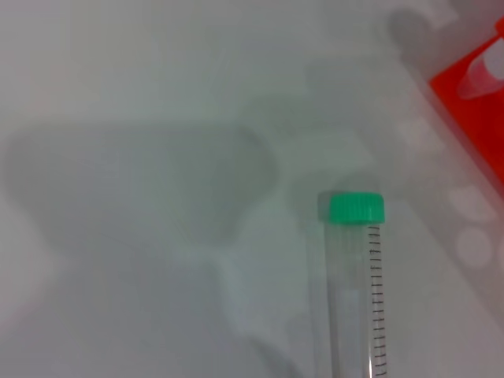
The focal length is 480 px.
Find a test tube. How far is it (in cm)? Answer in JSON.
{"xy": [356, 216], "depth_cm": 17.9}
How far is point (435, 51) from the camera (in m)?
0.221
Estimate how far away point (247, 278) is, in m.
0.188
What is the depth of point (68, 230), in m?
0.181
